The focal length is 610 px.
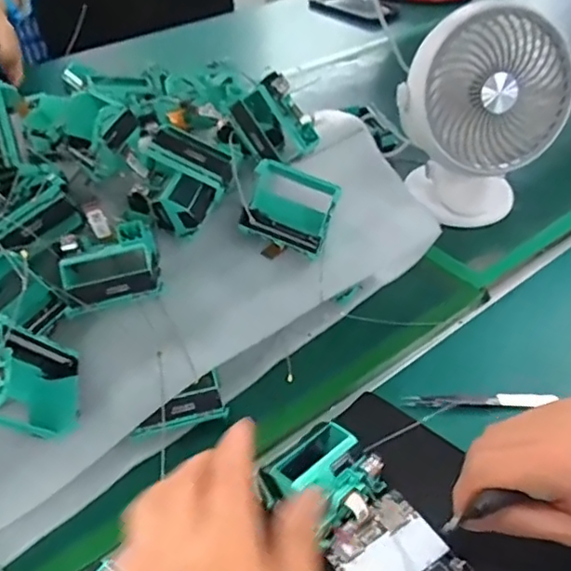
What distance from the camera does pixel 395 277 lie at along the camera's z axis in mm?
564

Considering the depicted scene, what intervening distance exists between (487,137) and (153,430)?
0.391m

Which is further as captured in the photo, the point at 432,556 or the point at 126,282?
the point at 126,282

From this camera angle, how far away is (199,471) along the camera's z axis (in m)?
0.298

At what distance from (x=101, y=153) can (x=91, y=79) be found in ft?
0.534

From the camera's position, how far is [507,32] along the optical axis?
1.727 feet

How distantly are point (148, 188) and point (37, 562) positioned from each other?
276mm

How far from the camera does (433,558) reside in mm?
360

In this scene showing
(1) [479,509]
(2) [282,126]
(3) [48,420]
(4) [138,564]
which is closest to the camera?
(4) [138,564]

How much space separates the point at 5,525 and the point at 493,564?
0.307 m

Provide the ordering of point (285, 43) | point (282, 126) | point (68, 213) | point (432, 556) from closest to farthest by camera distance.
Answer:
1. point (432, 556)
2. point (68, 213)
3. point (282, 126)
4. point (285, 43)

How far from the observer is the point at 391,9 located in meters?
1.189

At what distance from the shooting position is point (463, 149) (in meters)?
0.555

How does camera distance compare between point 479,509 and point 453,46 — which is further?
point 453,46

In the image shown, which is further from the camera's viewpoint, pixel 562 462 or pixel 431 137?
pixel 431 137

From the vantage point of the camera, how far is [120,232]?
0.452 meters

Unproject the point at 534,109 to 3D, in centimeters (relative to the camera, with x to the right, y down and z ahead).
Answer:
(22.2, -15.5, 54.7)

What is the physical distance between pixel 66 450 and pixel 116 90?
1.223 ft

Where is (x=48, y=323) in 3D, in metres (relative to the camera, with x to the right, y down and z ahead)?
(-0.164, 0.027, 0.433)

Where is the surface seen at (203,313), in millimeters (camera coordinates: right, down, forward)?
(-60, 22, 453)

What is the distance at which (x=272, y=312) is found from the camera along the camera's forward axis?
1.547 feet

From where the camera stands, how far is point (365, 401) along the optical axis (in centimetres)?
46.8

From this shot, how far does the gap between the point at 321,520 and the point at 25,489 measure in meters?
0.192
